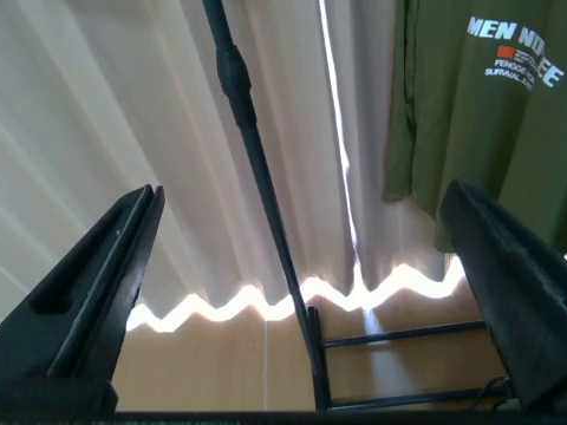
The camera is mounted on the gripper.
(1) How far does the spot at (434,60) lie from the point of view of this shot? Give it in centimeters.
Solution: Somewhere near 50.9 cm.
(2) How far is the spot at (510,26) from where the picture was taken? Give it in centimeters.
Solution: I'd estimate 41.7 cm.
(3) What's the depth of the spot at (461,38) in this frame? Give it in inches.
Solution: Approximately 18.3 in.
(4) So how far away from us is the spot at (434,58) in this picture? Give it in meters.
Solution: I'd estimate 0.506 m.
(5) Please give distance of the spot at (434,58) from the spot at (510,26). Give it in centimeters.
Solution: Roughly 10.2 cm in a straight line.
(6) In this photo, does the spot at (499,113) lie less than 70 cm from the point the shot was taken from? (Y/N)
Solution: Y
